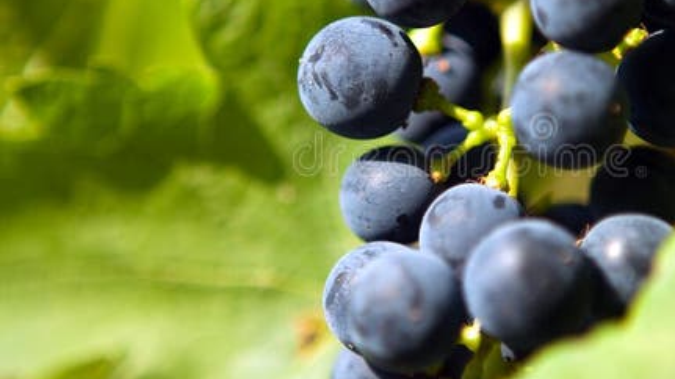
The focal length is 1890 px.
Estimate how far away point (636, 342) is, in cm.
17.3
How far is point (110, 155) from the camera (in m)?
0.23
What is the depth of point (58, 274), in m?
0.23
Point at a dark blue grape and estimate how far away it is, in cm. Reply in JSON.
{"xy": [530, 285], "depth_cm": 17.7}
